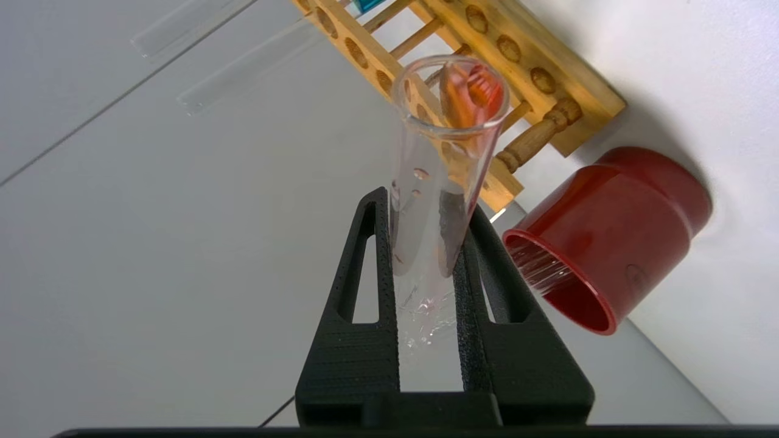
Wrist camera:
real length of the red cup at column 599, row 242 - 112 millimeters
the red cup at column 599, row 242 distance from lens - 203 millimeters
